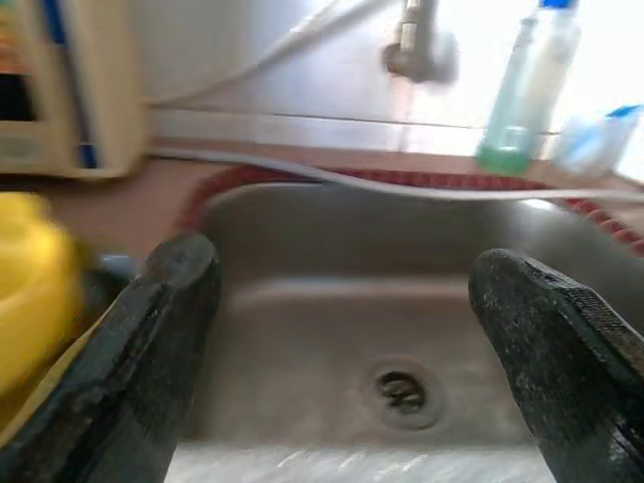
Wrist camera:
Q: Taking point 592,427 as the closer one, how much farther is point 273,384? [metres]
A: 0.337
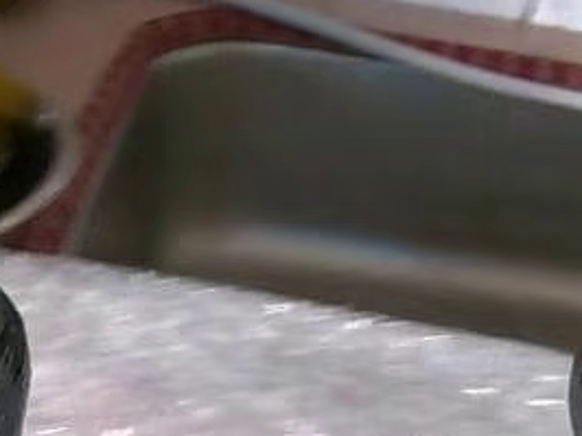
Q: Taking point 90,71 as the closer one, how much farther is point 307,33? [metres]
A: 0.113
